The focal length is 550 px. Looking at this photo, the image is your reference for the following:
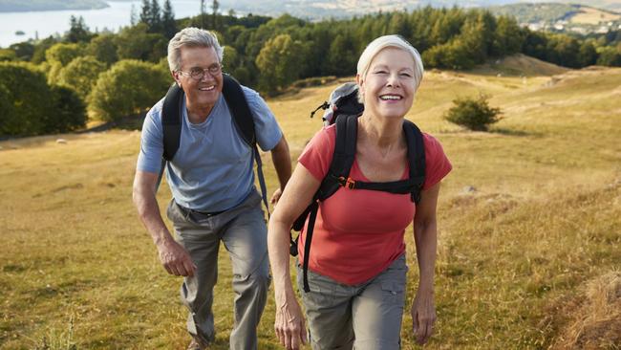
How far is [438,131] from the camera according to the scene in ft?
119

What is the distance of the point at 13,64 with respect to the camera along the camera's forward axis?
67.4 metres

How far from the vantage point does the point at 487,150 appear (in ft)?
94.9

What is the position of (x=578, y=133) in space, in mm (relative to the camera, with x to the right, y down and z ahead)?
(15924, -2469, 32438)

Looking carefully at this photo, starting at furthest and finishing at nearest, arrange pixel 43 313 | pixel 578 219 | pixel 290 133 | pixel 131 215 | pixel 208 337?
pixel 290 133 → pixel 131 215 → pixel 578 219 → pixel 43 313 → pixel 208 337

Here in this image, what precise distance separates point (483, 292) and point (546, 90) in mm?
56030

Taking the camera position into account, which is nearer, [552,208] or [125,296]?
[125,296]

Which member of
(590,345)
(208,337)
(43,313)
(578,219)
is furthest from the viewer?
(578,219)

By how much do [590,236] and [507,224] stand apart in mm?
1956

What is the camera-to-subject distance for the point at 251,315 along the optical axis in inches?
184

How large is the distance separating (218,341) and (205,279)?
74 cm

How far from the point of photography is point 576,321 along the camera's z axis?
4891 mm

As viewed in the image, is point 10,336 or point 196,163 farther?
point 10,336

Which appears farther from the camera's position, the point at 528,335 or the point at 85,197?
the point at 85,197

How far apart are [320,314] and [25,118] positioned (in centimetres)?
6956

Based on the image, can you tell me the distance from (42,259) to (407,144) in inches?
367

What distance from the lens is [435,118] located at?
46.9 m

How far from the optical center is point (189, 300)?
18.1 feet

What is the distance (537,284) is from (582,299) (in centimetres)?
75

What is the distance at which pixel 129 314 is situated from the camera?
6.63 m

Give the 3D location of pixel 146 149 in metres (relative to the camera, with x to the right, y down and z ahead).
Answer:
(-1.41, -0.22, 4.71)

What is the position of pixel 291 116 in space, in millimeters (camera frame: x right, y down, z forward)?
(-2195, -6922, 64312)

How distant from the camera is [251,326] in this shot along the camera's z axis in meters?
4.69
